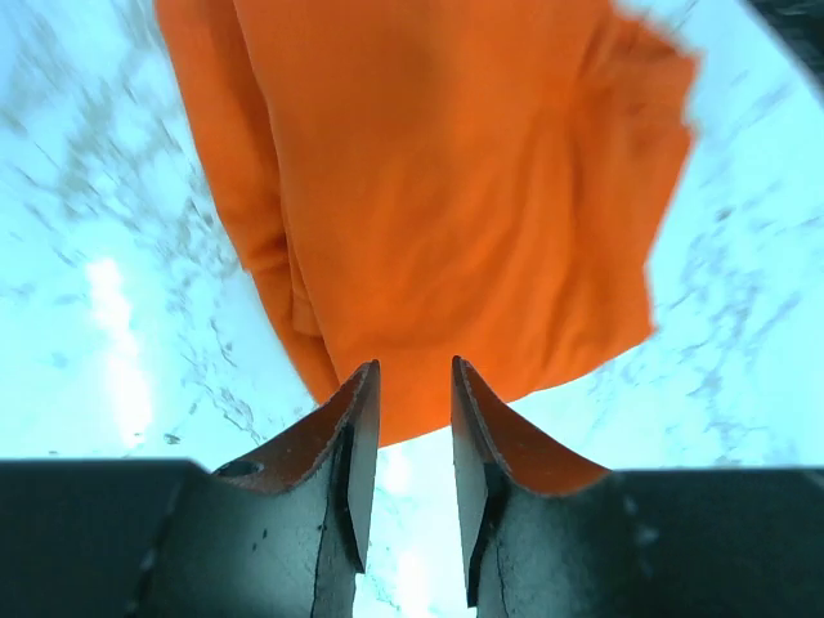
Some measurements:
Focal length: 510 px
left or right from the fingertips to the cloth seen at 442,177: right
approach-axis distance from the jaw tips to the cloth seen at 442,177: 9.5 cm
